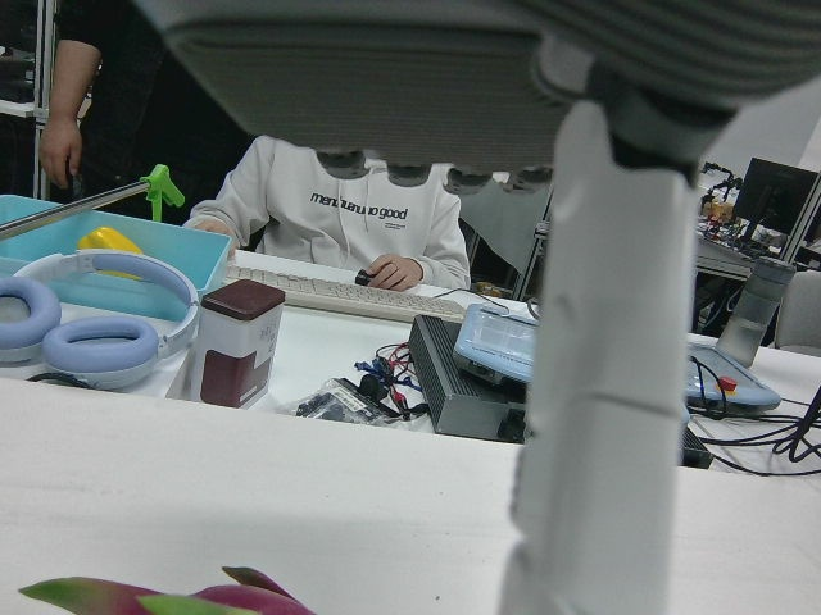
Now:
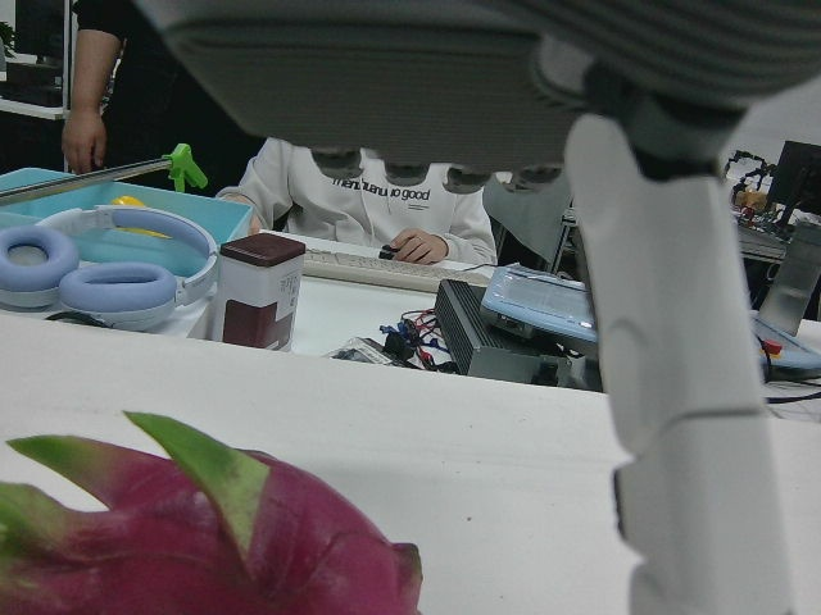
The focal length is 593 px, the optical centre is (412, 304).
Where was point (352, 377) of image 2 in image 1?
[330, 440]
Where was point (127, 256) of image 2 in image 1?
[107, 299]
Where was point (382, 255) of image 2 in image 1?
[358, 280]
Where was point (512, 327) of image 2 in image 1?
[483, 373]
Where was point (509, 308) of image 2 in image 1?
[481, 355]
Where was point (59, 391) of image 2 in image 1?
[46, 466]
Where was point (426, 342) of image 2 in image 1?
[400, 380]
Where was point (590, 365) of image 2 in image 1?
hidden
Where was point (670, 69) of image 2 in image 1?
on the gripper
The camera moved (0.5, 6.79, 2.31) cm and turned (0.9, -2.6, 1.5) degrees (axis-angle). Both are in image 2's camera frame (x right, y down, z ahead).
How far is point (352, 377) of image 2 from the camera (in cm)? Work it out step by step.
Same point in image 1: (330, 440)
Lens distortion: small
Corrected for the turn = (330, 440) rotated by (-0.9, 2.6, -1.5) degrees = (361, 451)
Shift in y = 451 - 377 = 74 px
Pixels from centre = 451 - 304 = 147 px
Depth = (focal length * move down - pixels from centre * move ahead) / shift = (593 * 6.79 - 147 * 2.31) / 74 = (4026.47 - 339.57) / 74 = 3686.9 / 74 = 49.8 cm
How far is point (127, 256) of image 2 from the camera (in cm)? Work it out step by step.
Same point in image 1: (107, 299)
Lens distortion: small
Corrected for the turn = (107, 299) rotated by (-0.9, 2.6, -1.5) degrees = (140, 316)
Shift in y = 316 - 256 = 60 px
Pixels from centre = 316 - 304 = 12 px
Depth = (focal length * move down - pixels from centre * move ahead) / shift = (593 * 6.79 - 12 * 2.31) / 60 = (4026.47 - 27.72) / 60 = 3998.75 / 60 = 66.6 cm
